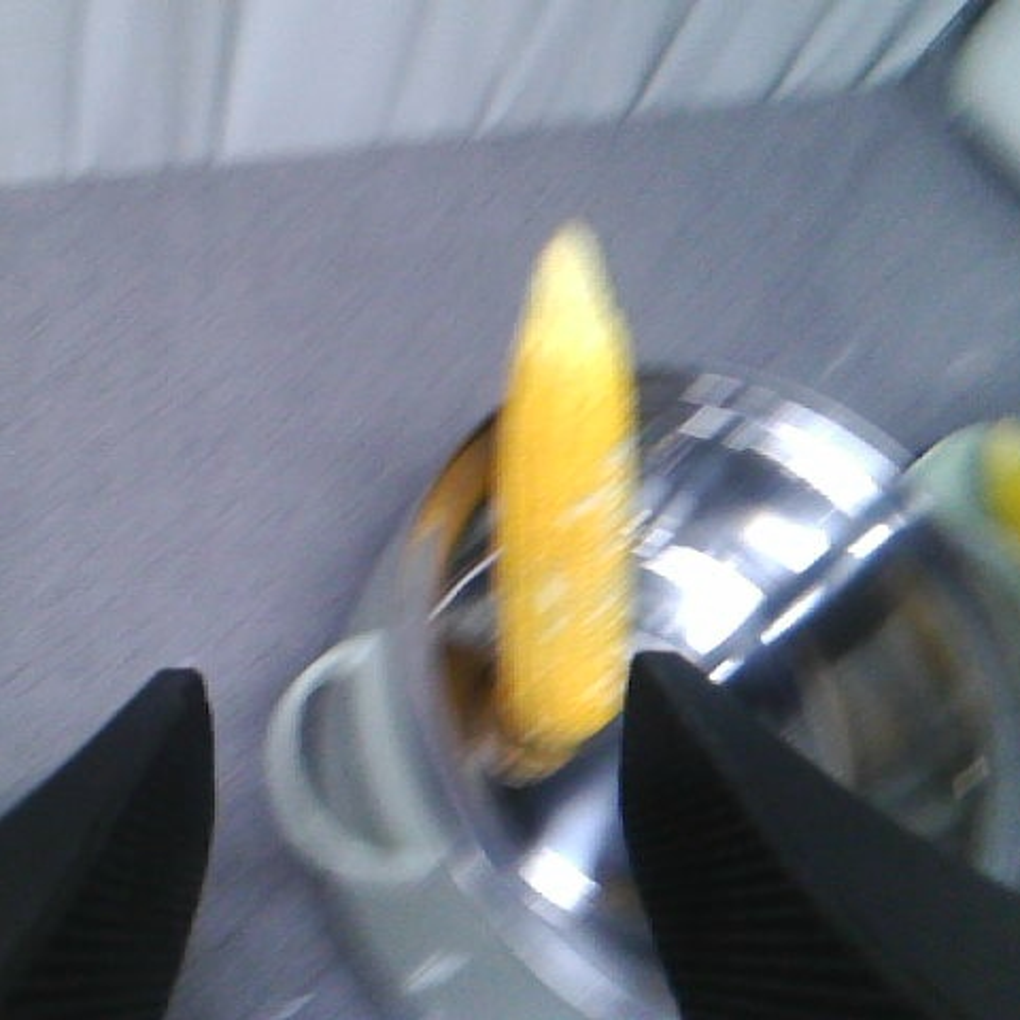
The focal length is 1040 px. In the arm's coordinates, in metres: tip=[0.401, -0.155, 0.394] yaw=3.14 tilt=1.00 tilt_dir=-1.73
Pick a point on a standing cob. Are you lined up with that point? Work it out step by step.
Standing cob: pixel (564, 553)
Spot straight below the gripper: below the picture
Error right in the picture ≈ 0.102 m
Error up in the picture ≈ 0.136 m
Picture right, in the arm's axes = (cos(yaw), sin(yaw)) = (cos(3.14), sin(3.14)) = (-1.000, 0.002)
Picture up, in the arm's axes = (-sin(yaw), cos(yaw)) = (-0.002, -1.000)
Move = error right * picture right + error up * picture up = 0.102 * (-1.000, 0.002) + 0.136 * (-0.002, -1.000) = (-0.102, -0.136) m
Target = tip + move = (0.401, -0.155) + (-0.102, -0.136) = (0.299, -0.291) m
Length of the move = sqrt((-0.102)^2 + (-0.136)^2) = 0.170 m
Lined up (within 0.02 m)? 0.170 >= 0.02, so no
